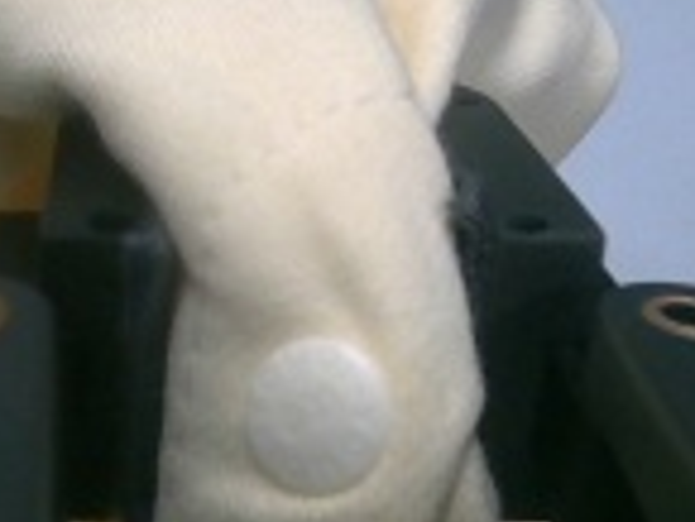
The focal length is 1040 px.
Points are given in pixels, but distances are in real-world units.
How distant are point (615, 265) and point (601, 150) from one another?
6.2 cm

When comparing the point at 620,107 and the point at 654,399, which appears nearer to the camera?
the point at 654,399

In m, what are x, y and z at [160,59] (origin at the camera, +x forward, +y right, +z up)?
(0.087, -0.016, 0.017)

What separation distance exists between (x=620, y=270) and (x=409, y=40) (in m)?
0.34

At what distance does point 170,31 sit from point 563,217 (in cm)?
3.7

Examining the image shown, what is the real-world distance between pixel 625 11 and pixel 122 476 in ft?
1.61

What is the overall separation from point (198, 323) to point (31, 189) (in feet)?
0.10

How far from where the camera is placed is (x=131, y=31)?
8.8cm

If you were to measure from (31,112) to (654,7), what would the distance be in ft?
1.61

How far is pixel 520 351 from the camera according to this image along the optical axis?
9.0 cm

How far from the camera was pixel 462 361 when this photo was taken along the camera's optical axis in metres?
0.08

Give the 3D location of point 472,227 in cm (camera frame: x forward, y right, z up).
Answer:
(8.9, 1.0, 0.3)

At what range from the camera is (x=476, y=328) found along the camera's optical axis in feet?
0.29

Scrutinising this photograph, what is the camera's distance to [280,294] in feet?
0.27

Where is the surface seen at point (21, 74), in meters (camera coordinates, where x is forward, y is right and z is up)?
(0.090, -0.029, 0.017)

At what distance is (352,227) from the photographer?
0.08 m

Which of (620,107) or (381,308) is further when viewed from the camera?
(620,107)

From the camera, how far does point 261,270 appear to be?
0.266 feet

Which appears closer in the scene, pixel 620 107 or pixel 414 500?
pixel 414 500

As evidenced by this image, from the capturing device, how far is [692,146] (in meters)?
0.48

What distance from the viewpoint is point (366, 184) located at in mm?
84
